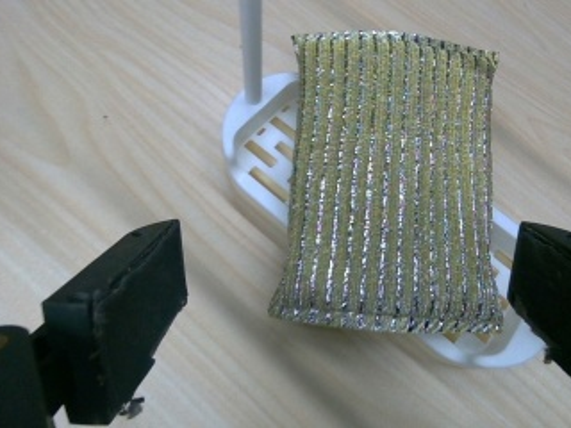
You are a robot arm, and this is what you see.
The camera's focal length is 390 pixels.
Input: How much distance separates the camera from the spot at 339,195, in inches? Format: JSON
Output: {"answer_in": 6.1}
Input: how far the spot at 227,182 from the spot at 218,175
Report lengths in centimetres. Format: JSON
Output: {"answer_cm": 0.6}
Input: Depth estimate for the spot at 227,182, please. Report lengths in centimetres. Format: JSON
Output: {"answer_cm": 19.3}
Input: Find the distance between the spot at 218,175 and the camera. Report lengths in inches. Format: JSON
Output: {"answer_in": 7.6}
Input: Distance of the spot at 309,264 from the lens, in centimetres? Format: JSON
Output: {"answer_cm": 15.0}
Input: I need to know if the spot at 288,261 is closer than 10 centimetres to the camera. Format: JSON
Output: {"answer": false}
